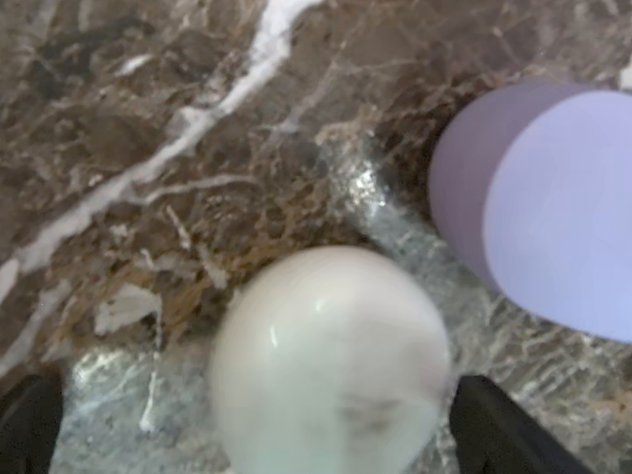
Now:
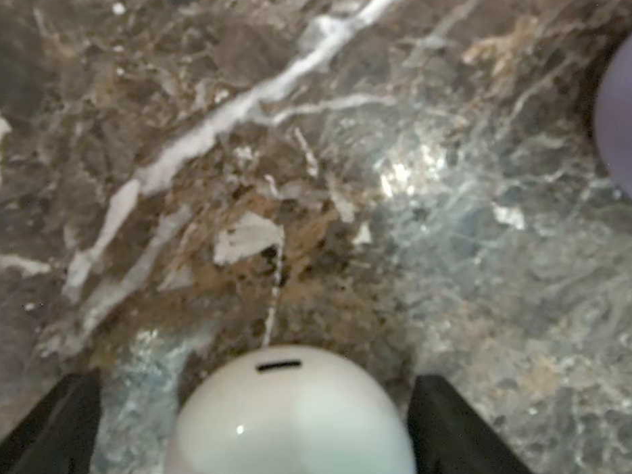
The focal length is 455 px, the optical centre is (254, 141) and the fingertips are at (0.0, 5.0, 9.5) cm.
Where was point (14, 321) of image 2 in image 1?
out of view
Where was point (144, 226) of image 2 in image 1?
[24, 302]
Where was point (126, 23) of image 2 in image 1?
out of view
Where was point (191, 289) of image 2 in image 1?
[74, 359]
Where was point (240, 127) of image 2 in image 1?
[115, 207]
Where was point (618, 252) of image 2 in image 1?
[463, 302]
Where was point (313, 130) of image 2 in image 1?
[183, 207]
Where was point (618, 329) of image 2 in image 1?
[469, 369]
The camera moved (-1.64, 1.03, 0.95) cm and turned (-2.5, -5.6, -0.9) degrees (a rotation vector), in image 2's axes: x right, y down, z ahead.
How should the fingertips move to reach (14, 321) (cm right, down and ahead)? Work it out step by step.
Match in image 1: out of view, so can't triangulate
Depth ≈ 9.1 cm
Right of the camera ≈ -4.8 cm
Down from the camera ≈ 3.4 cm
From the fingertips = (right, down, depth) − fingertips = (-4.8, 3.4, 9.1) − (0.0, 5.0, 9.5) = (-4.8, -1.6, -0.4) cm
Between the fingers? maybe
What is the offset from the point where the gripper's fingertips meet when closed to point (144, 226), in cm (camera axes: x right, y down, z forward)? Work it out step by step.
Match in image 1: (24, 302)
Lens distortion: small
With the camera's turn undone = (24, 302) rotated by (2.5, 5.6, 0.9) degrees = (78, 271)
Disparity in x = 78 − 144 = -66 px
Pixels from centre = 78 − 254 = -176 px
Depth = (focal length × move right − pixels from centre × move ahead) / disparity = (455 × (-1.64) − (-176) × 0.95) / (-66) = (-746.2 − (-167.2)) / (-66) = -579 / (-66) = 8.8 cm
Right of the camera = (x − centre x) × depth / focal length = (144 − 254) × 8.8 / 455 = -2.1 cm
Down from the camera = (y − centre y) × depth / focal length = (226 − 141) × 8.8 / 455 = 1.6 cm
From the fingertips = (right, down, depth) − fingertips = (-2.1, 1.6, 8.8) − (0.0, 5.0, 9.5) = (-2.1, -3.4, -0.7) cm
Between the fingers? no
